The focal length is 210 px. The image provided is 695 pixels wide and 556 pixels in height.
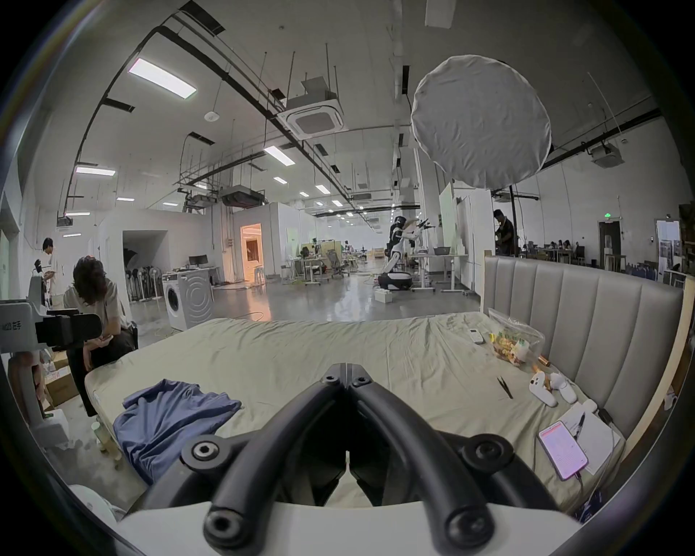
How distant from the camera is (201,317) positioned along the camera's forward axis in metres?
2.416

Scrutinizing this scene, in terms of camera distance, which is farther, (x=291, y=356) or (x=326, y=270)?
(x=326, y=270)

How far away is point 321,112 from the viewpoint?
2.608 metres

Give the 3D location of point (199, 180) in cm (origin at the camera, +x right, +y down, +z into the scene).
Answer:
(-465.6, -308.2, 487.3)

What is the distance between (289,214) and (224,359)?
7386 mm

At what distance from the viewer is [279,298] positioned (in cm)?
442.8

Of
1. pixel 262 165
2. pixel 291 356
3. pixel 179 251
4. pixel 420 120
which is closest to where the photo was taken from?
pixel 291 356

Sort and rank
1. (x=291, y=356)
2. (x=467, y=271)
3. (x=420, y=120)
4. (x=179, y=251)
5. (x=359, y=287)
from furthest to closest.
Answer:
1. (x=179, y=251)
2. (x=359, y=287)
3. (x=467, y=271)
4. (x=420, y=120)
5. (x=291, y=356)

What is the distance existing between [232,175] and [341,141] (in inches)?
170.21

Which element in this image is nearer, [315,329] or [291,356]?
[291,356]

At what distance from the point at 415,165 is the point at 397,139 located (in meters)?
1.175

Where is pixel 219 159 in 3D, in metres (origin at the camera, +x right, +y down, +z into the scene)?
(-4.762, -4.435, 5.841)

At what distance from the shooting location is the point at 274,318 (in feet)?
9.699

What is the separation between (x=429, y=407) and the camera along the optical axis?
0.454m

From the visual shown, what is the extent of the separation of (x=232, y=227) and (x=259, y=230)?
4.079 ft

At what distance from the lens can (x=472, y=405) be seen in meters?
0.420

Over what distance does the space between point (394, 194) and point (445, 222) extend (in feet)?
12.098

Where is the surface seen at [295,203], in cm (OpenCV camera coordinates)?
(-207.0, -293.5, 758.5)

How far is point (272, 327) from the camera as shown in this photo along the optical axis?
116.9 cm

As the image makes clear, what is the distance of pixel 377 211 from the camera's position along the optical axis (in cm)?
721.7

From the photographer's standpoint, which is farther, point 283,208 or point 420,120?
point 283,208

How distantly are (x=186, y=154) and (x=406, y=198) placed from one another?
8.266 m

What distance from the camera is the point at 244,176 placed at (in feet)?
21.617
